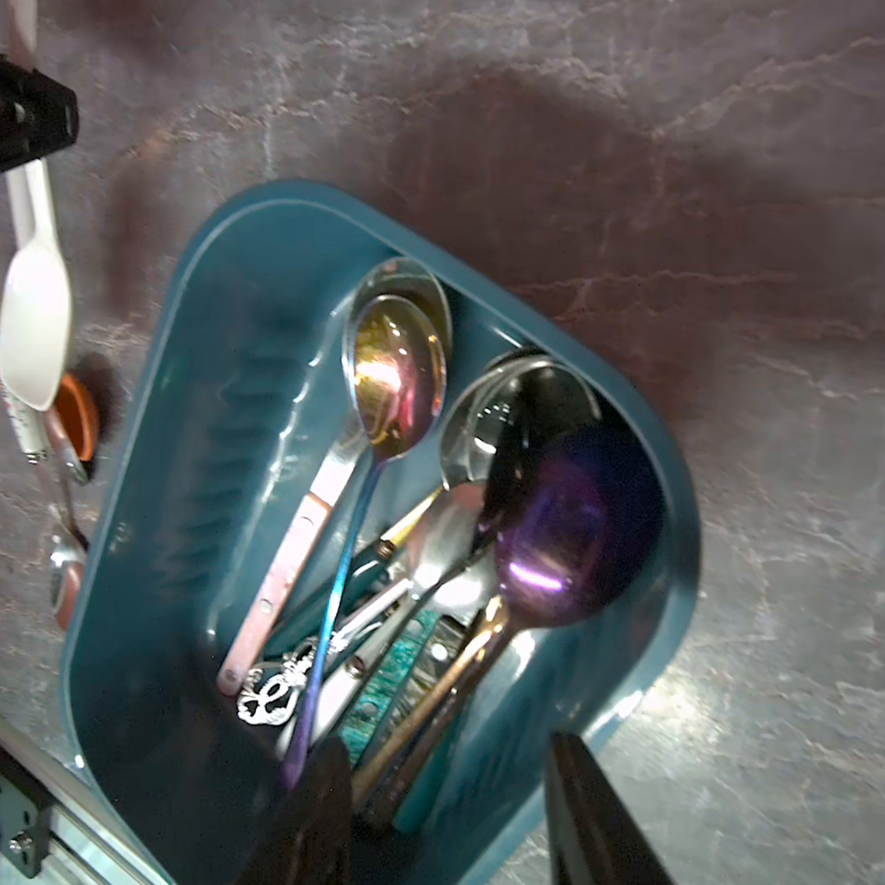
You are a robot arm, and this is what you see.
How far do I shift left or right to line up with the storage box @ (195, 451)? A rough figure will do. Reply in plain English. Answer: 94 mm left, more or less.
How far should the end effector advance along its axis to be level with the storage box @ (195, 451)? A rough figure will do. Reply in plain English. Answer: I'd say 121 mm.
